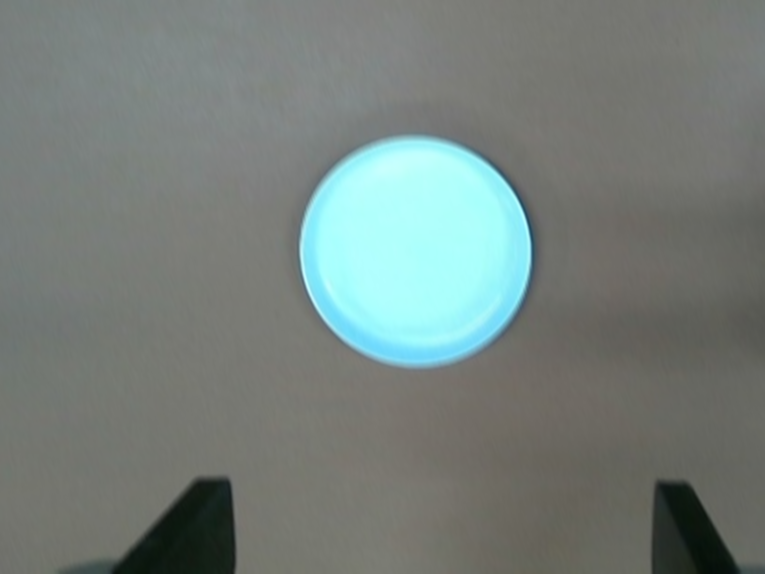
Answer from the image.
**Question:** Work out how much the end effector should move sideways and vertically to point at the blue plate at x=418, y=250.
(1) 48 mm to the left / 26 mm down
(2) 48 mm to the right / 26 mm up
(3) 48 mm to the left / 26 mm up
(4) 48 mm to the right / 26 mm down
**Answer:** 3

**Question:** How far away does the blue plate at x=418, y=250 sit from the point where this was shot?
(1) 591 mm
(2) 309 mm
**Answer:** 1

